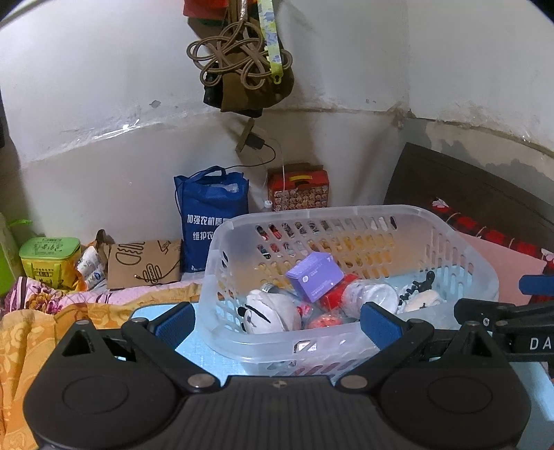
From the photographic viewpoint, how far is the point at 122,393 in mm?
48

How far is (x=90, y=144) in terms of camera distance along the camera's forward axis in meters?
0.708

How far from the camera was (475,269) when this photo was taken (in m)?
0.225

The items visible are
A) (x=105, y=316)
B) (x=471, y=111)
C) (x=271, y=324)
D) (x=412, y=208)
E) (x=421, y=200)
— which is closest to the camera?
(x=271, y=324)

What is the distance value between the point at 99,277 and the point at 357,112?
1334 millimetres

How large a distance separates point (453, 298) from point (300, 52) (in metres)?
1.034

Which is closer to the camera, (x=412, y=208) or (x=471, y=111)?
(x=412, y=208)

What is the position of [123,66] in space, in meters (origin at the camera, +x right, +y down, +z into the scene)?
(-0.547, -0.634, 0.625)

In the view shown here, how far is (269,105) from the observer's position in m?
0.724

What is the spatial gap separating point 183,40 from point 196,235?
29.12 inches

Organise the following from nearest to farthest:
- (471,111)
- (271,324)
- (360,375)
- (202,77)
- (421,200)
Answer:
(360,375) → (271,324) → (202,77) → (471,111) → (421,200)

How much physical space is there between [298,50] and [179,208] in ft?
2.595

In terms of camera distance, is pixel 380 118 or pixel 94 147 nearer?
pixel 94 147

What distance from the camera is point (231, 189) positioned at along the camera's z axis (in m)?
0.888

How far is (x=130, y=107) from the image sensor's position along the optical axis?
71.5 cm

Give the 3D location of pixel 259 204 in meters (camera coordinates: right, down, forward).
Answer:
(-0.076, -0.179, 1.103)

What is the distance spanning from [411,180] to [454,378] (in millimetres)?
1314

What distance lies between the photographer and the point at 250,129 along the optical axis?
89.6cm

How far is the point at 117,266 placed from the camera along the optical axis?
87.7cm

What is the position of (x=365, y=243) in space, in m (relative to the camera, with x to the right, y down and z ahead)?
(0.123, -0.004, 0.350)

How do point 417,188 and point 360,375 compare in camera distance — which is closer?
point 360,375

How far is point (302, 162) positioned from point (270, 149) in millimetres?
168

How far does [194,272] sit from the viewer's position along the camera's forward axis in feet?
3.175
